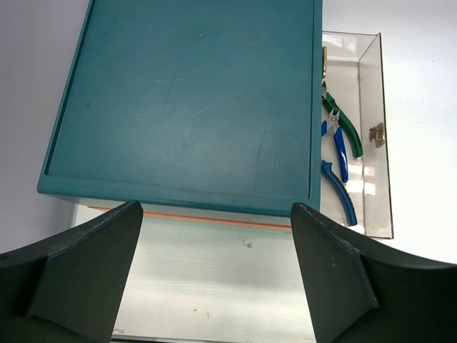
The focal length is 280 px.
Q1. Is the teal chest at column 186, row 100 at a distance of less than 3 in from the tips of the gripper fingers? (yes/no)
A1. no

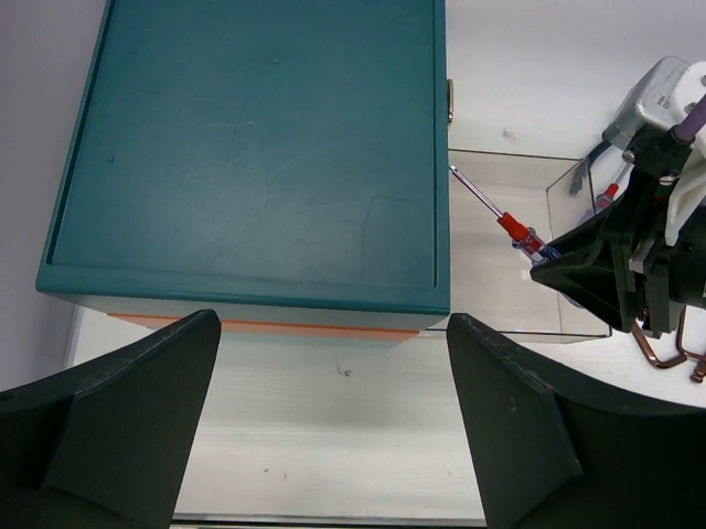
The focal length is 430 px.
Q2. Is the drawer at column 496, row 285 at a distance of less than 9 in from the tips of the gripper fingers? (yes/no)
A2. no

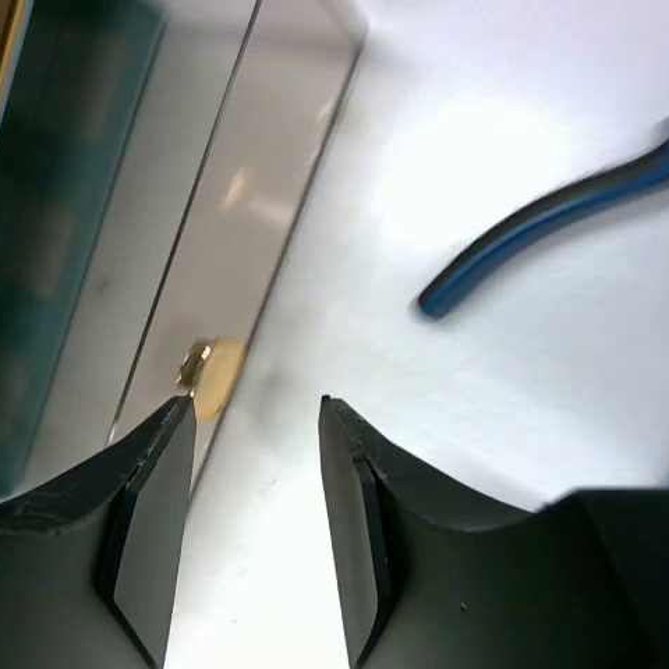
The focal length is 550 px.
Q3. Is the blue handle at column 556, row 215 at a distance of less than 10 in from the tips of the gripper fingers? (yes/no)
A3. yes

